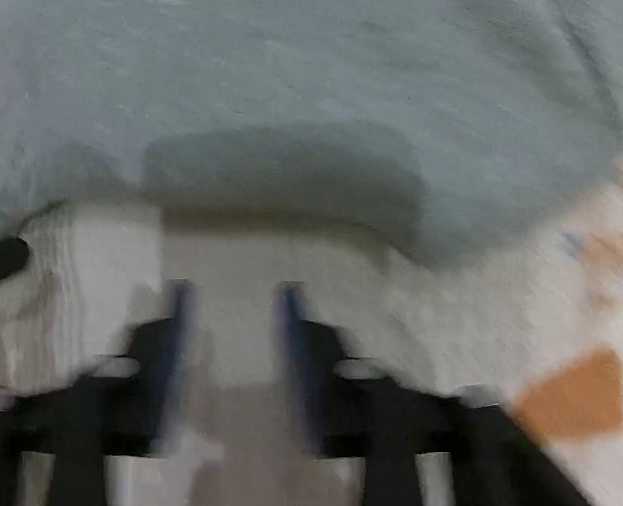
the surface at (251, 128) camera range: 13.0cm.
viewer distance to the surface at (223, 358): 14.1cm.
depth of the surface at (159, 412): 7.6cm.
the surface at (65, 343) rearward offset from the surface at (250, 448): 2.6cm.
the surface at (264, 192) depth (from camera): 13.4cm.
measured depth of the surface at (232, 483): 13.7cm.
point-to-point distance the surface at (65, 343)–the surface at (159, 412): 11.9cm.
